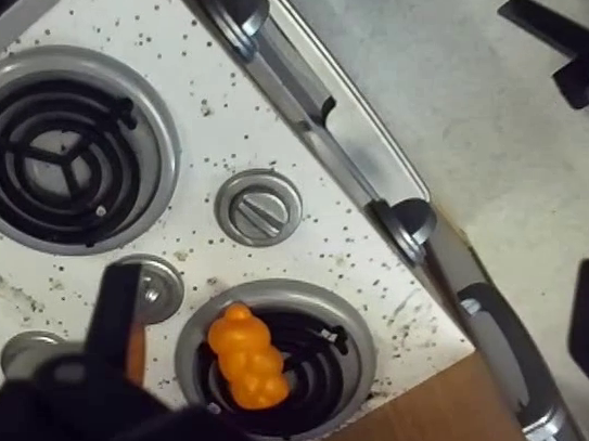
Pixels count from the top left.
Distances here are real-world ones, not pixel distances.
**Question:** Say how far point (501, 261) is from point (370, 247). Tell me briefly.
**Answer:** Around 76.9 cm.

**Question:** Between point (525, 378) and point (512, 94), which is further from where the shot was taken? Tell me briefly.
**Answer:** Point (512, 94) sits farther back.

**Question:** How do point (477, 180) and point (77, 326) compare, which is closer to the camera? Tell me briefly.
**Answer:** Closer: point (77, 326)

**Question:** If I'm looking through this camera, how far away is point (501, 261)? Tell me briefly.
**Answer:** That's 123.4 cm.

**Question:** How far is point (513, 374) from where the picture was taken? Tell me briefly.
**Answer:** It's roughly 56.1 cm from the lens.

